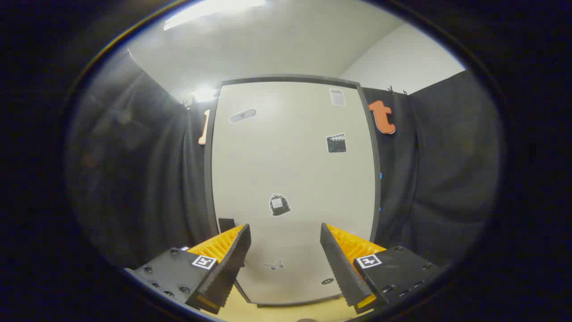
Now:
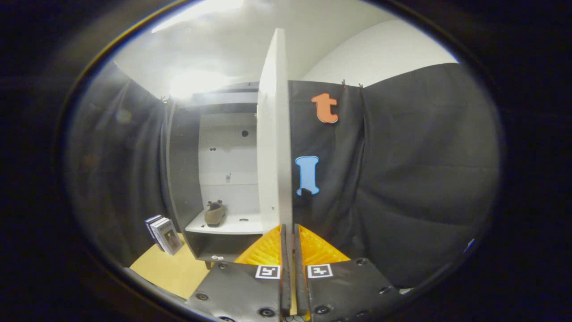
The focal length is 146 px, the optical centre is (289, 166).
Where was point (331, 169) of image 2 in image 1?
[393, 184]
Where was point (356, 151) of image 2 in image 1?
[413, 164]
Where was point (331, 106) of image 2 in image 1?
[387, 115]
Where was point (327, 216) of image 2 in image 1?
[385, 235]
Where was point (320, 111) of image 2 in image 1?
[378, 120]
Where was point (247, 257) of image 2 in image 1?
on the gripper
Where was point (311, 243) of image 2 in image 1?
on the gripper
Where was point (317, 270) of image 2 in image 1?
on the gripper
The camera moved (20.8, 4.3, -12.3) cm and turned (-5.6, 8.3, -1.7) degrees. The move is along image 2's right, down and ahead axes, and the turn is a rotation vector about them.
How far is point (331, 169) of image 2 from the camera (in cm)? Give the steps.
Same point in image 1: (393, 184)
Lens distortion: too large to triangulate
Depth ≈ 86.0 cm
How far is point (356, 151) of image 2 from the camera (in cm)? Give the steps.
Same point in image 1: (413, 164)
Lens distortion: too large to triangulate
Depth ≈ 83.4 cm
